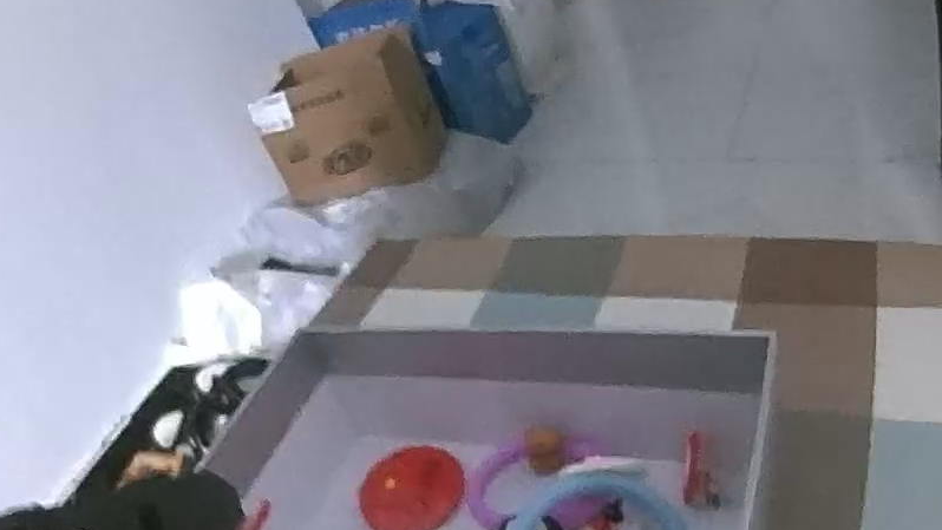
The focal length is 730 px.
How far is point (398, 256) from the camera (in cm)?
42.1
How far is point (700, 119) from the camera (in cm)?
124.9
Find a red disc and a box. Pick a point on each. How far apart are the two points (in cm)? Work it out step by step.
Red disc: pixel (413, 492), depth ≈ 27.8 cm
Box: pixel (347, 119), depth ≈ 112.0 cm
Offset across the image ≈ 46.9 cm
Depth offset = 112.0 - 27.8 = 84.2 cm
Distance = √(offset across the image² + depth offset²) = √(46.9² + 84.2²) = 96.4 cm
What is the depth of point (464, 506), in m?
0.27
